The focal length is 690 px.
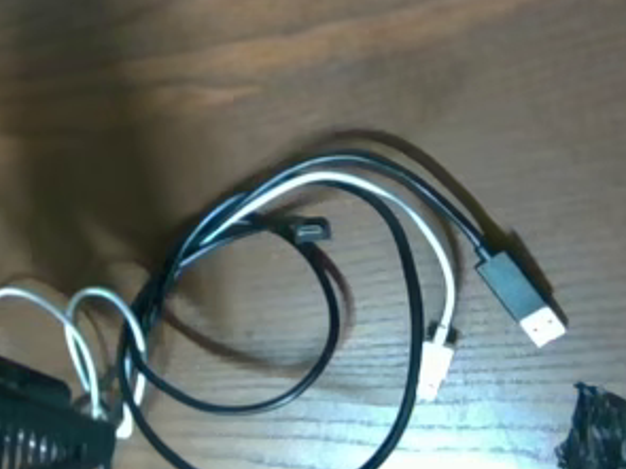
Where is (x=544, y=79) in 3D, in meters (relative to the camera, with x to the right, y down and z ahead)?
(0.086, -0.059, 0.272)

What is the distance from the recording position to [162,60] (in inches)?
12.79

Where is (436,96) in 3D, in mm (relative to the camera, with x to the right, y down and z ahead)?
(48, -56, 285)

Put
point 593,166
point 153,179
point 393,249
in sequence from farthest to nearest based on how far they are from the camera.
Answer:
point 153,179 > point 393,249 > point 593,166

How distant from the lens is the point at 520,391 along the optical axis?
286 millimetres

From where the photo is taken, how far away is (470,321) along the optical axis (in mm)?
290

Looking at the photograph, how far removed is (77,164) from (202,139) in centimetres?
7.5

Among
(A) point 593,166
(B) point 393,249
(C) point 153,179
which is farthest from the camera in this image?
(C) point 153,179

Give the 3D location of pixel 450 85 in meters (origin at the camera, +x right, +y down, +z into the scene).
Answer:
(0.054, -0.059, 0.283)

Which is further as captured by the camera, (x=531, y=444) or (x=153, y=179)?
(x=153, y=179)

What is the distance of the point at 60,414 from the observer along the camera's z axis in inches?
9.36

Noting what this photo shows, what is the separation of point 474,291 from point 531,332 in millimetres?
26

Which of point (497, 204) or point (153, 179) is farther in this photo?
point (153, 179)

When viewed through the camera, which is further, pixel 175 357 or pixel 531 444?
pixel 175 357

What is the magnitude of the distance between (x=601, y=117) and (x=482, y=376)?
0.110 metres

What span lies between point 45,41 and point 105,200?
3.57 inches

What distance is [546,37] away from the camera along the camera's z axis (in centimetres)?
27.0

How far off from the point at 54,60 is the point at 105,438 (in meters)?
0.200

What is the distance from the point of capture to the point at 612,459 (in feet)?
0.309

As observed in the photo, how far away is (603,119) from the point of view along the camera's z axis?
0.267 meters

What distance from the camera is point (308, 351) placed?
0.314 meters

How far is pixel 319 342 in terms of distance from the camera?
0.312 meters

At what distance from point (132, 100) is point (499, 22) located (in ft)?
0.562
